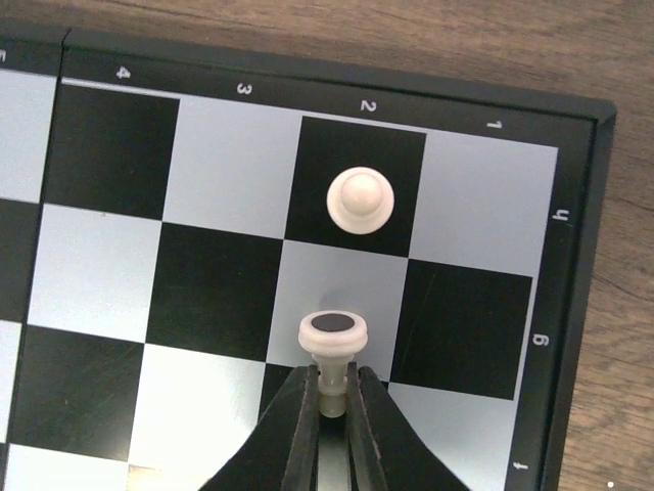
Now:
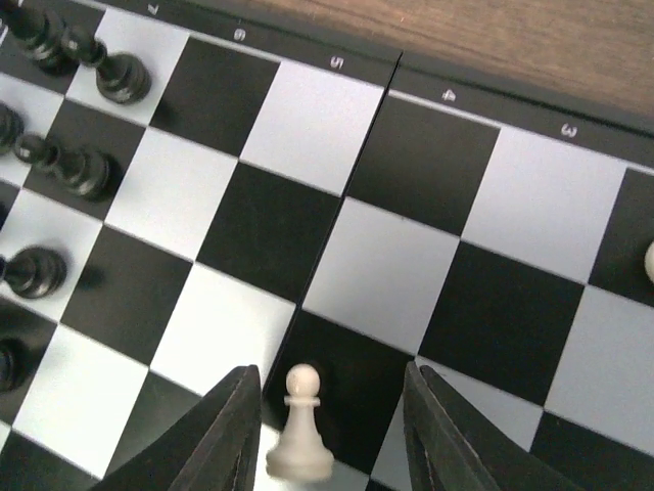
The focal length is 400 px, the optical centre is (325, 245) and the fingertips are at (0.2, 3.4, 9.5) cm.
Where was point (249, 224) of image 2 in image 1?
out of view
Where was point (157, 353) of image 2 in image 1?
out of view
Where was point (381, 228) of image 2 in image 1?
[85, 229]
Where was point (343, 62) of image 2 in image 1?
[6, 55]
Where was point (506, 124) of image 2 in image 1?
[184, 94]
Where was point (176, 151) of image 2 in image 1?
out of view
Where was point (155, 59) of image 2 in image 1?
out of view
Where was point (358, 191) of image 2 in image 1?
[54, 195]
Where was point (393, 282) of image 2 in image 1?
[108, 279]
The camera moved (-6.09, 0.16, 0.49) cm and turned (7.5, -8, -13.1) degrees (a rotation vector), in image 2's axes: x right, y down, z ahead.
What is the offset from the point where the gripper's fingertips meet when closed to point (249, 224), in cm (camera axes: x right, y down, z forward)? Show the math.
In image 1: out of view, so can't triangulate
Depth by eye ≈ 11.1 cm
Right of the camera = (x - centre x) · depth / focal length = (249 - 325) · 11.1 / 400 = -2.1 cm
Down from the camera = (y - centre y) · depth / focal length = (224 - 245) · 11.1 / 400 = -0.6 cm
From the fingertips = (right, down, depth) - fingertips = (-2.1, -0.6, 11.1) - (0.2, 3.4, 9.5) = (-2.3, -4.0, 1.6) cm
Between the fingers? no
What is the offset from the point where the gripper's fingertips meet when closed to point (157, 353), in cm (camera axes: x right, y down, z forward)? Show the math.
In image 1: out of view, so can't triangulate
Depth by eye ≈ 10.9 cm
Right of the camera = (x - centre x) · depth / focal length = (157 - 325) · 10.9 / 400 = -4.6 cm
Down from the camera = (y - centre y) · depth / focal length = (353 - 245) · 10.9 / 400 = 2.9 cm
From the fingertips = (right, down, depth) - fingertips = (-4.6, 2.9, 10.9) - (0.2, 3.4, 9.5) = (-4.8, -0.5, 1.4) cm
Between the fingers? maybe
